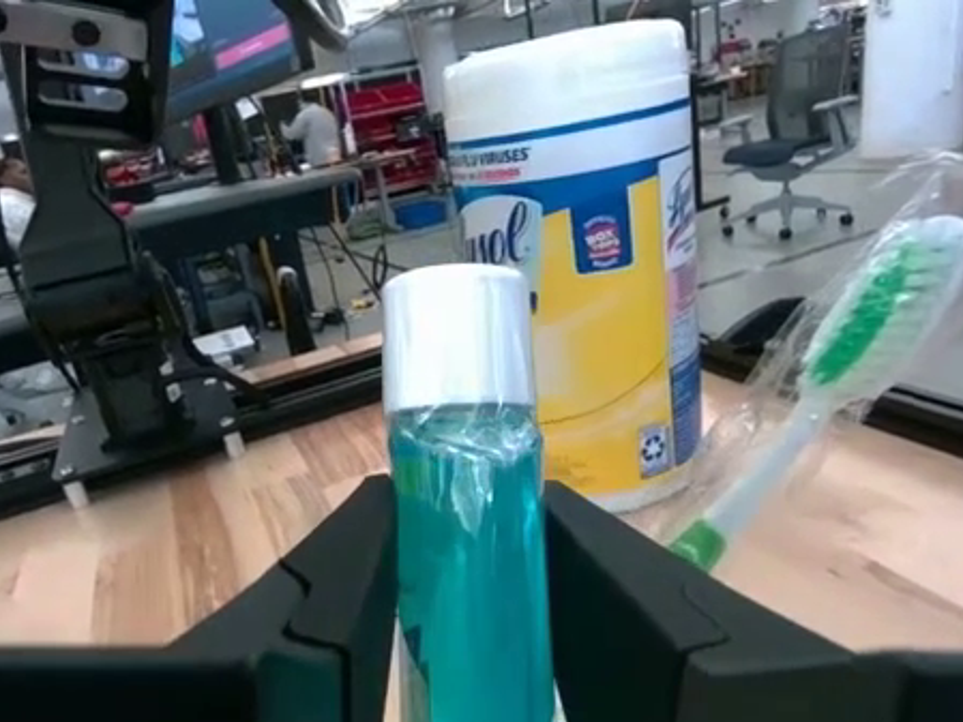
Looking at the image, how far left or right of the fingertips is the green toothbrush? Report lengths in centimetres. A rough figure will do. Answer: right by 6 cm
How much should the hand move up or down, in its own frame, to line up with the green toothbrush? Report lengths in centimetres. A rough figure will do. Answer: up by 3 cm
What depth does the camera see the green toothbrush at? Report lengths in centimetres. A rough figure will do. Answer: approximately 10 cm
How should the jaws travel relative to themselves to get to the white cap near (457, 307)? Report lengths in centimetres. A rough figure will do. Answer: left by 0 cm, up by 3 cm, back by 0 cm
